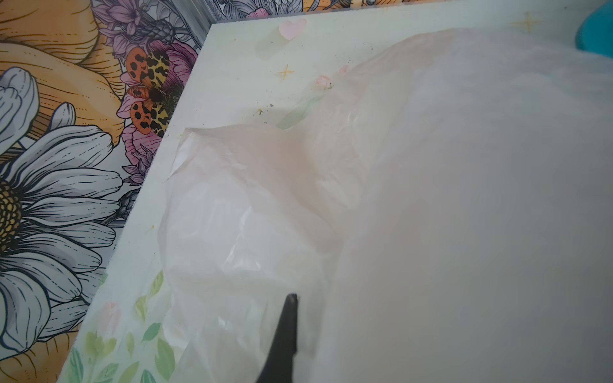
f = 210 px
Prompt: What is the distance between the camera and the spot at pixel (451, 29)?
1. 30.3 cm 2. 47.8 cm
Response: 1

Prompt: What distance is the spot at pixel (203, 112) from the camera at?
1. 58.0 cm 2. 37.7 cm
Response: 2

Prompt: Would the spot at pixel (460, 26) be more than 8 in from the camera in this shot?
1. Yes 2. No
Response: 1

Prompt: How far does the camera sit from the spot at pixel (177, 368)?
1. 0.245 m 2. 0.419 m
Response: 1

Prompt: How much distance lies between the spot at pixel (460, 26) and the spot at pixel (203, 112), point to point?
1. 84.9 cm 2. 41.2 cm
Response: 2

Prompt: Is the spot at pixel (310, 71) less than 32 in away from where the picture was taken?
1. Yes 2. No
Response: 1

